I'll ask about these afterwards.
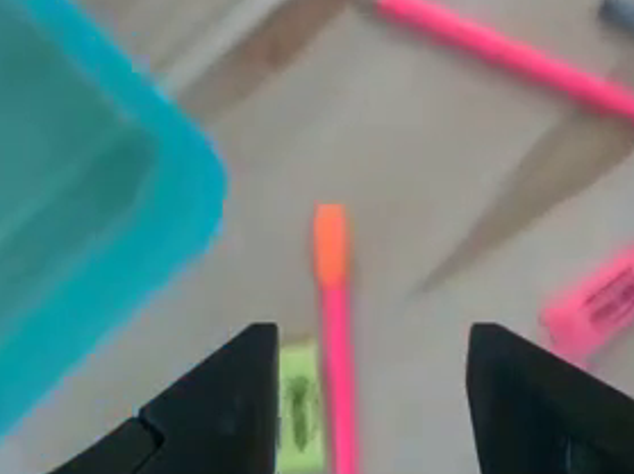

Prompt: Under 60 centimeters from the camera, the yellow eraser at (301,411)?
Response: yes

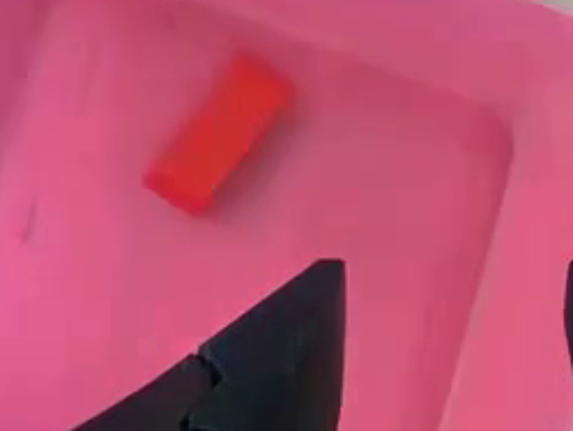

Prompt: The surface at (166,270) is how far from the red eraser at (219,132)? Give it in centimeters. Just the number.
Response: 4.5

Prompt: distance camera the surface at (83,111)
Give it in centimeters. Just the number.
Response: 23.6

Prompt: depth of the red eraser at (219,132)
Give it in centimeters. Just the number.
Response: 23.0

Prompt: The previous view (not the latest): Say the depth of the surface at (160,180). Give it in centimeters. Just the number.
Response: 22.8

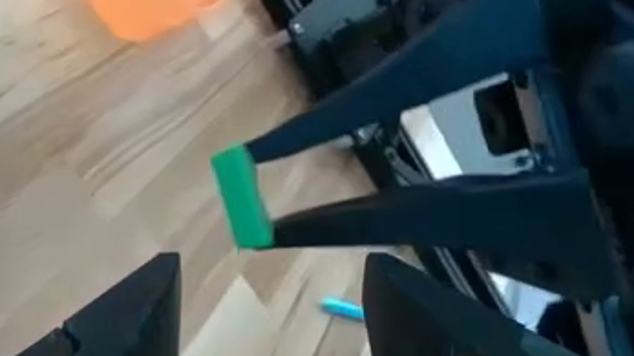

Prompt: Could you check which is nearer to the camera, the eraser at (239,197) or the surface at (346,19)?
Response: eraser at (239,197)

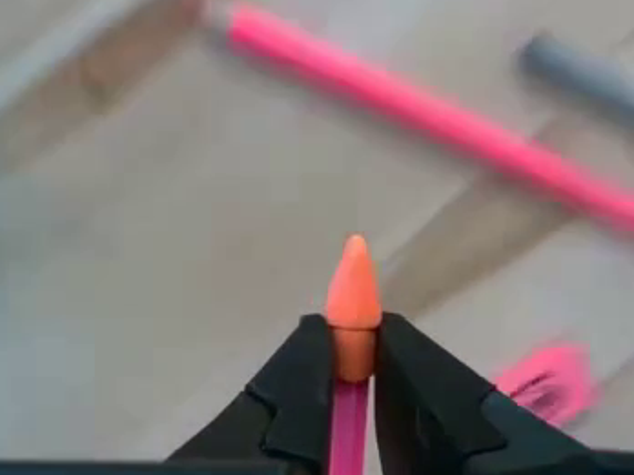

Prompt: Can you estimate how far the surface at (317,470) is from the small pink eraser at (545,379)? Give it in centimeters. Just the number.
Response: 14.3

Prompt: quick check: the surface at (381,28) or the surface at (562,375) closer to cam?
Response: surface at (381,28)

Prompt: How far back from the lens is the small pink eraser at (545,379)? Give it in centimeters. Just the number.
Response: 18.6

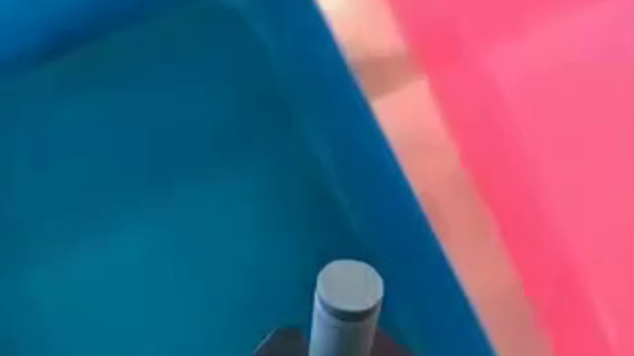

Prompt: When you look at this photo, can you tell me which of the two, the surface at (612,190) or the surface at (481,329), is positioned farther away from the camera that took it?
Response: surface at (612,190)

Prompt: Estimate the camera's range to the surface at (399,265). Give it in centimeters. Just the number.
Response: 22.8

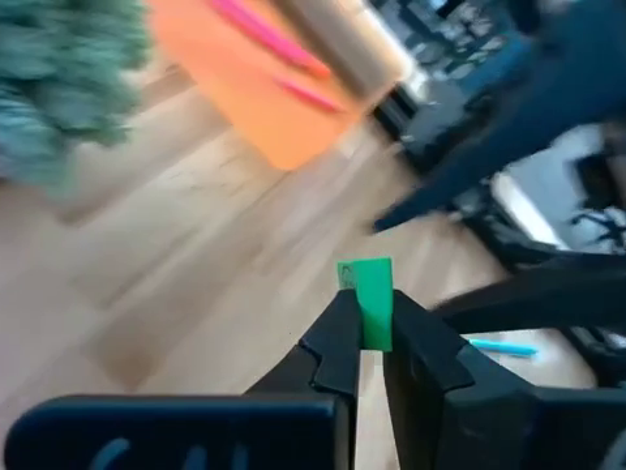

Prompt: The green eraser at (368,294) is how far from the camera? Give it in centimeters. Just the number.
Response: 9.6

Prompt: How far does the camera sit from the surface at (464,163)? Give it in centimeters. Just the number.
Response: 12.0

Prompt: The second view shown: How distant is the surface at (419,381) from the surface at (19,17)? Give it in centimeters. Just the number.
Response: 16.7

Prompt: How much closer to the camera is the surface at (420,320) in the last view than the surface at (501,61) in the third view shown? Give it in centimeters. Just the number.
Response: 5.4

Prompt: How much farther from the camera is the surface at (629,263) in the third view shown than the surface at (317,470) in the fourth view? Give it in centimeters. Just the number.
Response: 9.4

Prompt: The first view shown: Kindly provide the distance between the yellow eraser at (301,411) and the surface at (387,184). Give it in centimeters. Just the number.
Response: 8.3

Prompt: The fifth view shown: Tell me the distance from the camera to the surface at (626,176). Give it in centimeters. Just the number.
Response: 26.8

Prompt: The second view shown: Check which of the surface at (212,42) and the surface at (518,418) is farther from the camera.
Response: surface at (212,42)

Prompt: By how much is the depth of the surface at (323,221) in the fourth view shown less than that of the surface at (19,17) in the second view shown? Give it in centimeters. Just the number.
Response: 6.9

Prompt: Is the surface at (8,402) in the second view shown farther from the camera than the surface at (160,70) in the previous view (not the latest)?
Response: no

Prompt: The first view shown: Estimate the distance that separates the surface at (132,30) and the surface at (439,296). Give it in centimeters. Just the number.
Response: 13.5

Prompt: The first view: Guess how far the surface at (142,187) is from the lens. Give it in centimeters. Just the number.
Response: 22.7

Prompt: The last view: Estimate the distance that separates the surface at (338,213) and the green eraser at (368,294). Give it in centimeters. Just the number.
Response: 30.2

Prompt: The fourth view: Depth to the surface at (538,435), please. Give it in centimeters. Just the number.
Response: 6.5

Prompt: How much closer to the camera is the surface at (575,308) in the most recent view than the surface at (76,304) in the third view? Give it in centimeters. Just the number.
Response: 18.1

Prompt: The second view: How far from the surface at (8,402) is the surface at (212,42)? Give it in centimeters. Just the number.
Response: 12.2

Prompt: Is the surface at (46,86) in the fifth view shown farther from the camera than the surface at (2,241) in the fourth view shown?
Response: yes

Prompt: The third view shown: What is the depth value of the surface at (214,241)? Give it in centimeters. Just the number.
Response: 38.9

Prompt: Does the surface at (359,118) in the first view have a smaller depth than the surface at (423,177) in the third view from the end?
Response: no

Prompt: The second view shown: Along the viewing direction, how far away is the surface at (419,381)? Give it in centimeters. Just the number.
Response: 24.1

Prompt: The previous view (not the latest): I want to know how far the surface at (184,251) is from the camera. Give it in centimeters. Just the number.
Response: 25.1

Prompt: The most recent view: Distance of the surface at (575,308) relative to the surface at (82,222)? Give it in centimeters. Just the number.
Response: 26.3

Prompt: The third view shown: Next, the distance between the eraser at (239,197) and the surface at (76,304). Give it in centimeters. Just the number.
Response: 21.0

